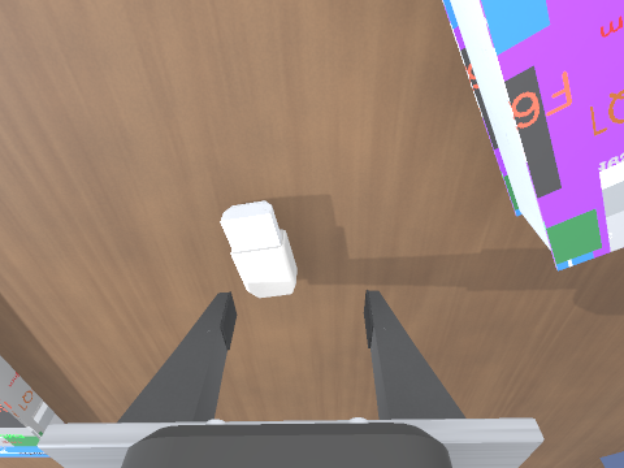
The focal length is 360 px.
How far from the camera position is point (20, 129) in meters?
0.113

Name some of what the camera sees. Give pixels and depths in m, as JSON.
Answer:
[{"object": "plug", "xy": [260, 250], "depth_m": 0.130}]

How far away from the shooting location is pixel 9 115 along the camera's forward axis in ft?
0.363

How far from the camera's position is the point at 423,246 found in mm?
144

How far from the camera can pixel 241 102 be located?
0.353ft

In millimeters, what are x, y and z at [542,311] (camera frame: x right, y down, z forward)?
(111, 37, 170)

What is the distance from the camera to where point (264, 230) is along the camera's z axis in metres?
0.125

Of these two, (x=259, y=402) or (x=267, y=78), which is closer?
(x=267, y=78)

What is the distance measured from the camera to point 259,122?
11.2cm

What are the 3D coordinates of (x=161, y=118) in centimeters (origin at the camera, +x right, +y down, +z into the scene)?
(-4.6, -3.6, 11.1)

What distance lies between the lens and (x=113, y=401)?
225 millimetres

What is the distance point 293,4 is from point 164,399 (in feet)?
0.371

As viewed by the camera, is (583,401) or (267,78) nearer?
(267,78)

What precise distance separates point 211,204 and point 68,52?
59mm

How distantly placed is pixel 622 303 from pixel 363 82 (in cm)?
16.5

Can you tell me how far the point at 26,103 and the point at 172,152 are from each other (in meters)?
0.043

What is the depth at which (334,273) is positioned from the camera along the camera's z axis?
154 mm
